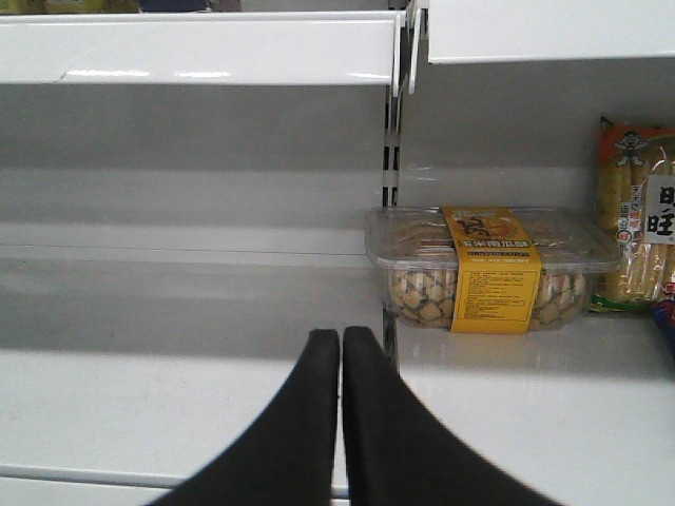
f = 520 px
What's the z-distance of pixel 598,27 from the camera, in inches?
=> That's 8.3 in.
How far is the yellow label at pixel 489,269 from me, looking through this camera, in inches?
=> About 18.4 in.
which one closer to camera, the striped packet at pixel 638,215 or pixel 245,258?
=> The striped packet at pixel 638,215 is closer to the camera.
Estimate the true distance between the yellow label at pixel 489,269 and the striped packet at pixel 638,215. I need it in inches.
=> 7.2 in
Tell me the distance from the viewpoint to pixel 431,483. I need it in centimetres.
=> Looks like 6.1 cm.
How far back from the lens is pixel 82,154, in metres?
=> Approximately 0.646 m.
